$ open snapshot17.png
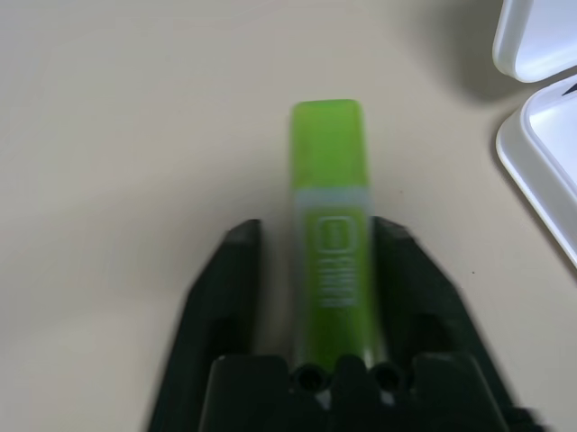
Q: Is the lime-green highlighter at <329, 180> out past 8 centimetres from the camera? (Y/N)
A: Y
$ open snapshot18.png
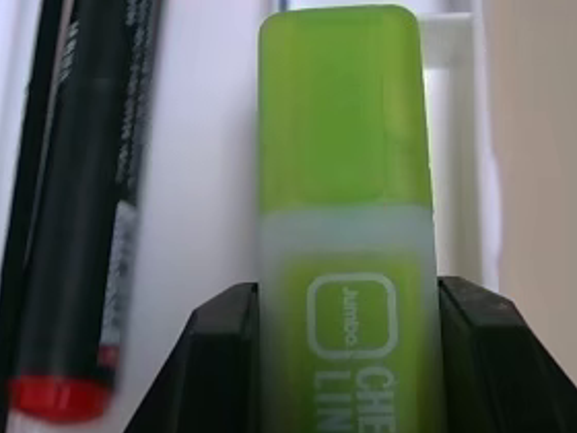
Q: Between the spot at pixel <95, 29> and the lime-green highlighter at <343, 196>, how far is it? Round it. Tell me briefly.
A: Estimated: 7 centimetres.
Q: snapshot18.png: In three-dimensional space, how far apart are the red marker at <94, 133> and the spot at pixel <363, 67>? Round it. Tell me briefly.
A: Around 6 centimetres.
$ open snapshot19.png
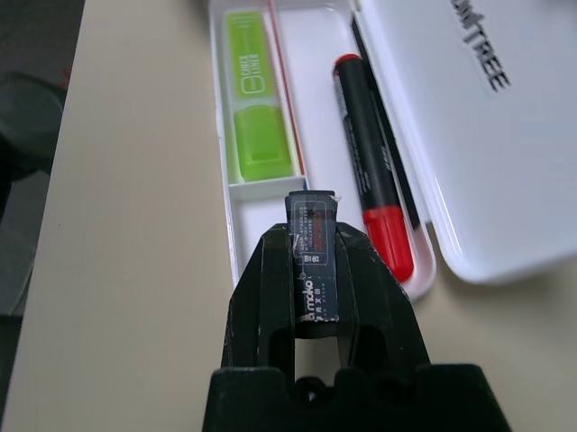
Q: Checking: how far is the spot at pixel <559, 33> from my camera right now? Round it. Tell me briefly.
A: Looks like 12 centimetres.
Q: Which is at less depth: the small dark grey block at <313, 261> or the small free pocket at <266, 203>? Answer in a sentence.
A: The small dark grey block is in front.
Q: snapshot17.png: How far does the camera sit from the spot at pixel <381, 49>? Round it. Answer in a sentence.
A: I'd say 14 centimetres.
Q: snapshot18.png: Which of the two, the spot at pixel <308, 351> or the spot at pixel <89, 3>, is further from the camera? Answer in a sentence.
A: The spot at pixel <89, 3> is the farther one.
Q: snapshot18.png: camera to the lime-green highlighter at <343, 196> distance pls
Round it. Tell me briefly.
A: Looks like 11 centimetres.
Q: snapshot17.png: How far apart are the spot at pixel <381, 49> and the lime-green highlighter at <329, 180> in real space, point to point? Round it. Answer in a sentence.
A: It comes to 7 centimetres.
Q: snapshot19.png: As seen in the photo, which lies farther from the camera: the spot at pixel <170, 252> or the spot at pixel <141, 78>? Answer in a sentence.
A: The spot at pixel <141, 78> is further away.
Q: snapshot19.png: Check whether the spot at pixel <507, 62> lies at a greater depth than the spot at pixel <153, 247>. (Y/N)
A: N
